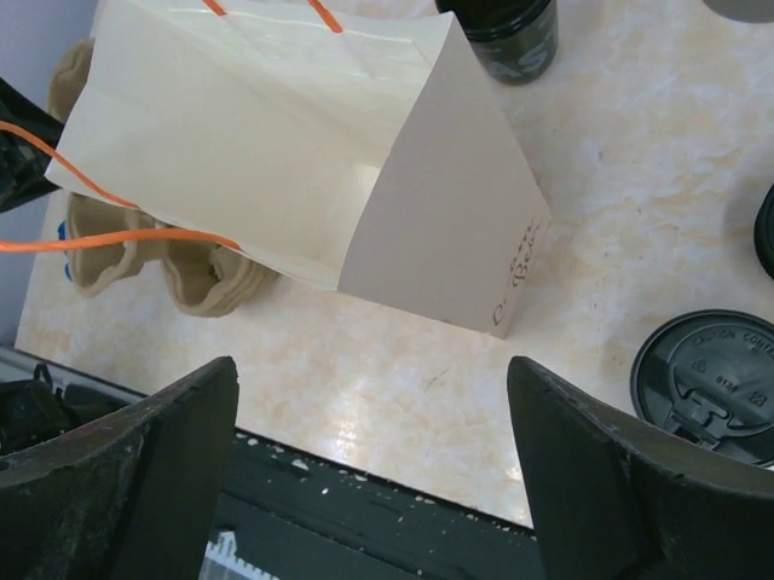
the cream paper bag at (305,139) offset from the jaw tips along pointing direction	12.0 inches
remaining stroke from fingertips to the cup at (508,27)	11.7 inches
the cup at (508,27) L/R of the fingertips	Right
the lid at (726,387) z-depth	11.0 inches
